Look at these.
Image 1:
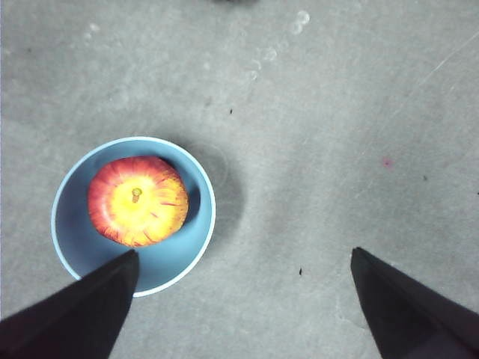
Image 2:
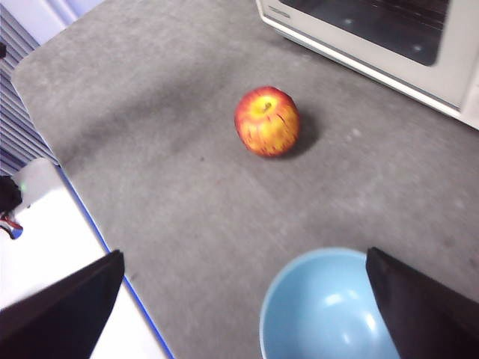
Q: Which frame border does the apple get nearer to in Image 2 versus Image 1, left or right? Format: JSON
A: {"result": "right"}
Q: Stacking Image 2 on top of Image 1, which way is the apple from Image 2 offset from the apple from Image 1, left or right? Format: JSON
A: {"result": "right"}
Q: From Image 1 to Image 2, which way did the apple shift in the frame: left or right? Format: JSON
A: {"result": "right"}
